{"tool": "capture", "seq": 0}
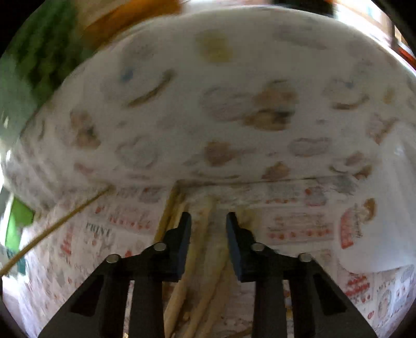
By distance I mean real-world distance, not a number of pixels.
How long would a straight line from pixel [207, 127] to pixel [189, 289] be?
119 millimetres
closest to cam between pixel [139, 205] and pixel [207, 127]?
Pixel [207, 127]
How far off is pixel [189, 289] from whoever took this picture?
102 millimetres
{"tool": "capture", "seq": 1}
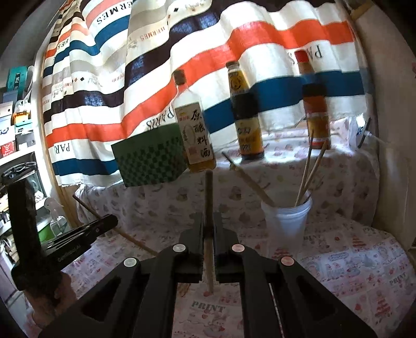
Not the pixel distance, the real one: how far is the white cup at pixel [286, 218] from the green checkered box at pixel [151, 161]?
312 millimetres
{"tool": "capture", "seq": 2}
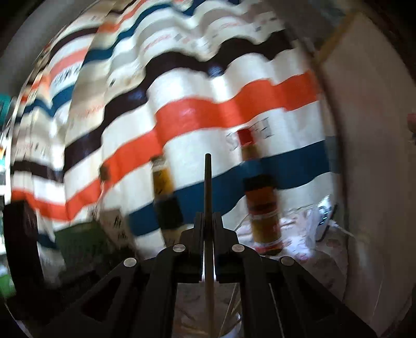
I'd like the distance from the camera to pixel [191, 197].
248 millimetres
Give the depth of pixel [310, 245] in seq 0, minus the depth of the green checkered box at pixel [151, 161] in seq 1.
-261 millimetres
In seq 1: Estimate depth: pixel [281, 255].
253 millimetres
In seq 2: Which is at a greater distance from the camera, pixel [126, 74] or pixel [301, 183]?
Pixel [126, 74]
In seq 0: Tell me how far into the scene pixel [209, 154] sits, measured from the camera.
108 millimetres
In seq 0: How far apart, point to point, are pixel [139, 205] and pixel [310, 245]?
169 millimetres
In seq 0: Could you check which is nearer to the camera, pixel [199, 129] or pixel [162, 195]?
Pixel [199, 129]
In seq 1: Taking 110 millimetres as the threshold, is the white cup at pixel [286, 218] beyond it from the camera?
Yes
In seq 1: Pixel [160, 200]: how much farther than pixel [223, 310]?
241 millimetres
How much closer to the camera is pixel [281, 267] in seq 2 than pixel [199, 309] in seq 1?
122 millimetres
